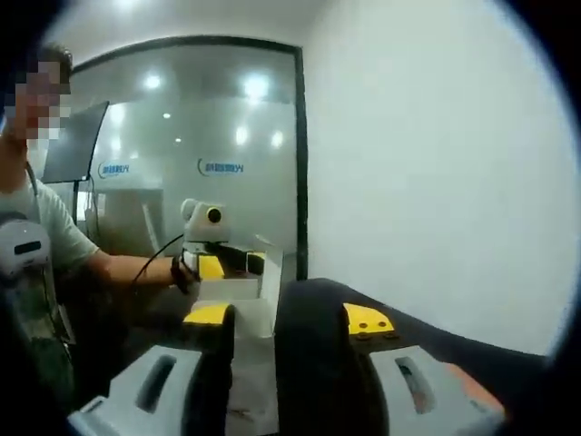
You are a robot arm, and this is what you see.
point (253, 332) depth (from camera) (cm)	11.2
d_depth(point (184, 138), point (418, 286)) (cm)	45.1
front-most of point (263, 321), point (291, 158)	point (263, 321)
